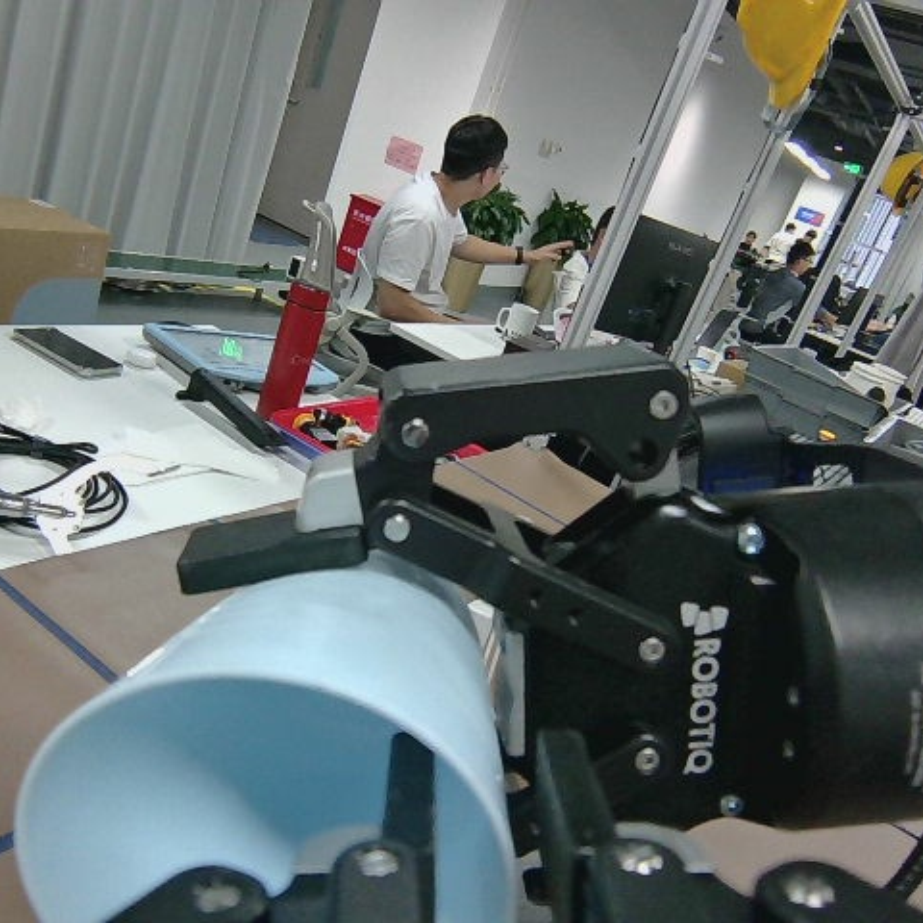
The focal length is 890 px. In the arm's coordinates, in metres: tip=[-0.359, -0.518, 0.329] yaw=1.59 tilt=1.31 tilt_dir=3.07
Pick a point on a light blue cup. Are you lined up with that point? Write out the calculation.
Light blue cup: pixel (239, 750)
Going straight down, the gripper lands at: (502, 784)
Gap right in the image ~ -0.047 m
Gap up in the image ~ 0.021 m
Image right, in the arm's axes = (cos(yaw), sin(yaw)) = (cos(1.59), sin(1.59)) = (-0.019, 1.000)
Image up, in the arm's axes = (-sin(yaw), cos(yaw)) = (-1.000, -0.019)
Move = gap right * image right + gap up * image up = -0.047 * (-0.019, 1.000) + 0.021 * (-1.000, -0.019) = (-0.020, -0.047) m
Target = tip + move = (-0.359, -0.518) + (-0.020, -0.047) = (-0.379, -0.565) m
Length of the move = sqrt((-0.020)**2 + (-0.047)**2) = 0.051 m
Lined up (within 0.02 m)? 0.051 >= 0.02, so no
